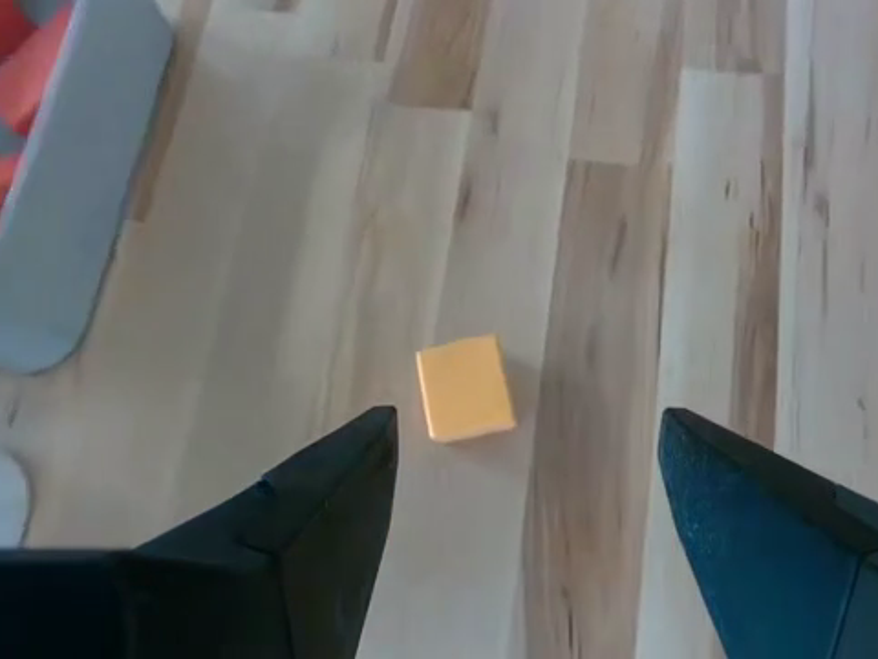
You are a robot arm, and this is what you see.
If the items were listed from top to bottom as they appear in the image, would the small orange wooden cube located at (463, 372) come after the orange block located at (11, 92)?
(A) no
(B) yes
B
If the photo is flipped horizontally, on which side of the orange block located at (11, 92) would the small orange wooden cube located at (463, 372) appear: left or right?
(A) right
(B) left
B
If a push sent the small orange wooden cube located at (463, 372) sliding toward the orange block located at (11, 92), which direction would it head from the camera's viewpoint, left or right?
(A) left
(B) right
A
